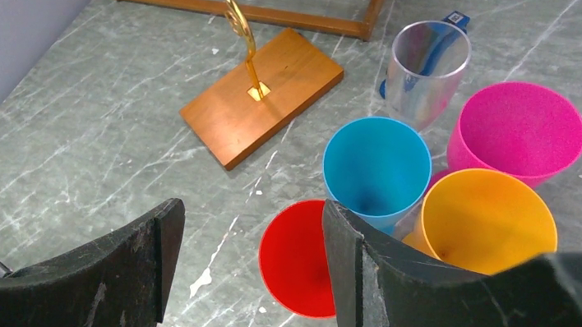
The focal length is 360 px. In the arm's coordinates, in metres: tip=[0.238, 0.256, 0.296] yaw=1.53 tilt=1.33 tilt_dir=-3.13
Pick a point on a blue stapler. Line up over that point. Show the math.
Blue stapler: at (435, 53)
Where the gripper would land: (301, 276)
Error right in the picture: about 0.123 m
Error up in the picture: about 0.156 m
Picture right, in the arm's axes = (cos(yaw), sin(yaw)) = (cos(1.53), sin(1.53)) = (0.041, 0.999)
Picture up, in the arm's axes = (-sin(yaw), cos(yaw)) = (-0.999, 0.041)
Move = error right * picture right + error up * picture up = 0.123 * (0.041, 0.999) + 0.156 * (-0.999, 0.041) = (-0.151, 0.129) m
Goal = tip + move = (0.238, 0.256) + (-0.151, 0.129) = (0.087, 0.385) m
Distance to move = sqrt((-0.151)^2 + 0.129^2) = 0.199 m
Already lined up (within 0.02 m)? 0.199 >= 0.02, so no
